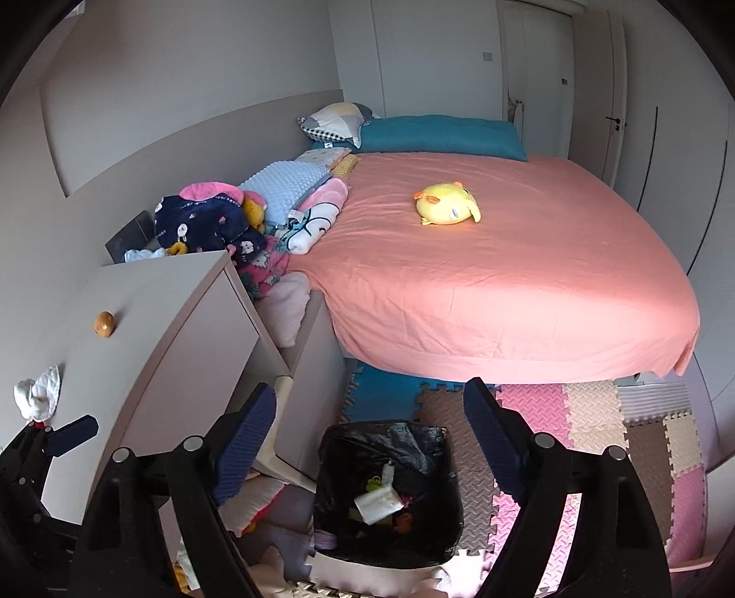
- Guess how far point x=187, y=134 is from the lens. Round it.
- roughly 0.68m
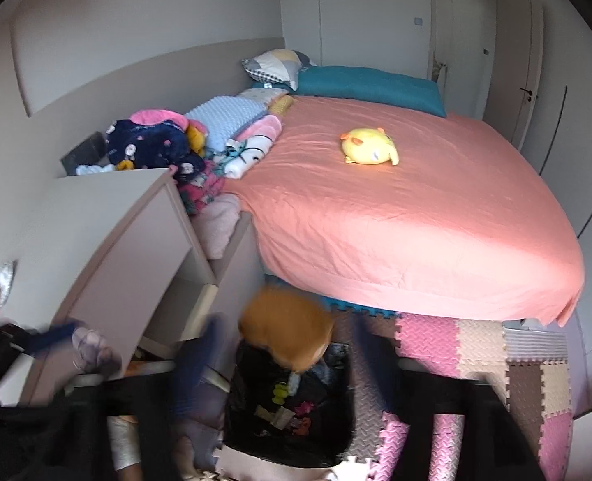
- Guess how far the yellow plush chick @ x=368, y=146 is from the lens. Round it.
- roughly 0.83m
